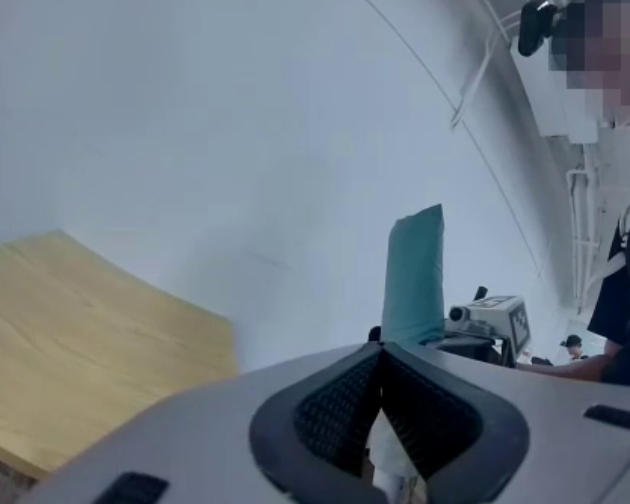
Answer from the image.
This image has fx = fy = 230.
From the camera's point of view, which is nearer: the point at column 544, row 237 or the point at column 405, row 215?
point at column 405, row 215
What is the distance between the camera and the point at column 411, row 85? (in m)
0.841
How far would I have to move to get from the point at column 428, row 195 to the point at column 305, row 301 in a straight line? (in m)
0.765
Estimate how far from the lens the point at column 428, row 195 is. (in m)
1.007
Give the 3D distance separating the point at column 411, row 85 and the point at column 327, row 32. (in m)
0.465
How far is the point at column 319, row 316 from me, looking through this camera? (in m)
0.921
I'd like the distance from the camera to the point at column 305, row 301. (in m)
0.886
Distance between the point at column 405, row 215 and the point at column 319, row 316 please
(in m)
0.587
